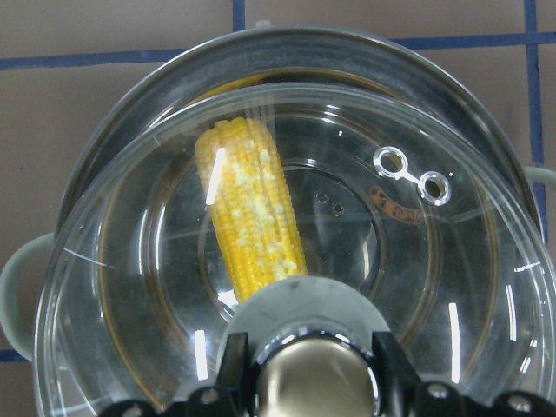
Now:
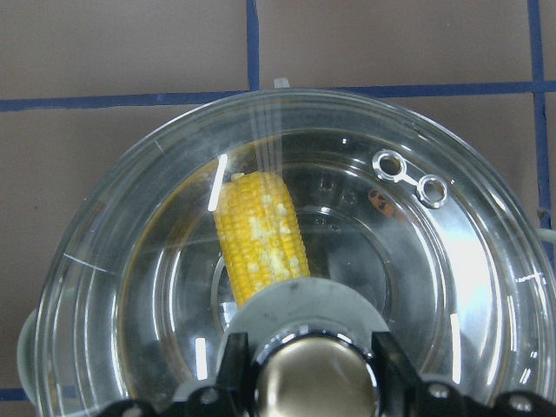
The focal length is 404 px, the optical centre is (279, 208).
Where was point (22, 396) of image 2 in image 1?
[12, 356]
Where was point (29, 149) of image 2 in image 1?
[16, 109]
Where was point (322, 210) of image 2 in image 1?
[310, 161]
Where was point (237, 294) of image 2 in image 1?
[222, 239]
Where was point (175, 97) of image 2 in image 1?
[162, 54]
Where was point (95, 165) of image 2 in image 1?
[82, 124]
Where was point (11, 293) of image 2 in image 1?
[2, 253]
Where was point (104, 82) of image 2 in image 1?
[90, 40]
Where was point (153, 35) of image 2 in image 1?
out of view
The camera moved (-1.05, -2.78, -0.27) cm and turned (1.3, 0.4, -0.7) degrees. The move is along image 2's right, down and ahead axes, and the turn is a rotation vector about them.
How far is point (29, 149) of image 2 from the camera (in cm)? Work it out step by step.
Match in image 1: (16, 109)
Lens distortion: small
With the camera's turn undone = (16, 109) rotated by (-1.3, -0.4, 0.7) degrees = (15, 115)
Shift in y = 115 − 149 = -34 px
Pixels from centre = 115 − 208 = -93 px
Depth = (focal length × move down − pixels from centre × move ahead) ÷ shift = (404 × (-2.78) − (-93) × (-0.27)) ÷ (-34) = (-1123.12 − 25.11) ÷ (-34) = -1148.23 ÷ (-34) = 33.8 cm
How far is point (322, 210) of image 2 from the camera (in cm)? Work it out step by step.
Match in image 1: (310, 161)
Lens distortion: small
With the camera's turn undone = (310, 161) rotated by (-1.3, -0.4, 0.7) degrees = (308, 171)
Shift in y = 171 − 210 = -39 px
Pixels from centre = 171 − 208 = -37 px
Depth = (focal length × move down − pixels from centre × move ahead) ÷ shift = (404 × (-2.78) − (-37) × (-0.27)) ÷ (-39) = (-1123.12 − 9.99) ÷ (-39) = -1133.11 ÷ (-39) = 29.1 cm
